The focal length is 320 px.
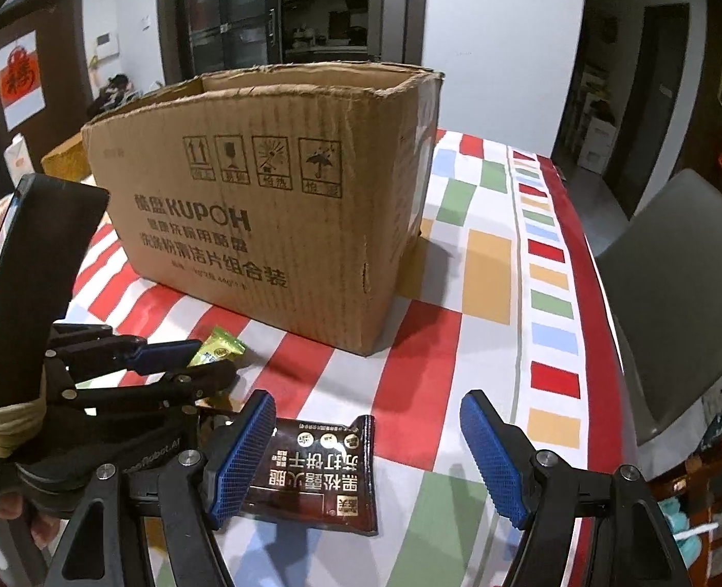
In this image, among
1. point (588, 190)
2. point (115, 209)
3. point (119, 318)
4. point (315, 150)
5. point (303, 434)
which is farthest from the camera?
point (588, 190)

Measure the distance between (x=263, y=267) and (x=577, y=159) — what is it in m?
3.648

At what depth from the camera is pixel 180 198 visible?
14.9 cm

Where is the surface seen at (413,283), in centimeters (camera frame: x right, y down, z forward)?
(4.1, -0.8, 24.4)

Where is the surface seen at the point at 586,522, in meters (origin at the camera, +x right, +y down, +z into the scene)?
(0.132, 0.133, 0.113)

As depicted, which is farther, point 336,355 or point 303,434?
point 336,355

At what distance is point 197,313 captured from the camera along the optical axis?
21.9cm

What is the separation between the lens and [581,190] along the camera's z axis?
2.134m

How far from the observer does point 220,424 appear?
15.2 centimetres

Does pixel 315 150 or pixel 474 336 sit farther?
pixel 474 336

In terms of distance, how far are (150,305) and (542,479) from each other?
280mm

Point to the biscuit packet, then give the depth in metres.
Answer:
[320, 473], 0.134 metres

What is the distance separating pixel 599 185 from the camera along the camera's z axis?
2.314 metres

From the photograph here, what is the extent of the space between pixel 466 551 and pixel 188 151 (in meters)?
0.240

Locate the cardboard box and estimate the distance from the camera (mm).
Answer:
[271,200], 129 mm

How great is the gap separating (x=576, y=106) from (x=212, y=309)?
4.086 meters

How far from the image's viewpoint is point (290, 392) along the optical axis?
180mm

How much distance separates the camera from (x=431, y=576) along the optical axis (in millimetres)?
106

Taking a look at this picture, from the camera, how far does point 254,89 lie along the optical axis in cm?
9.5
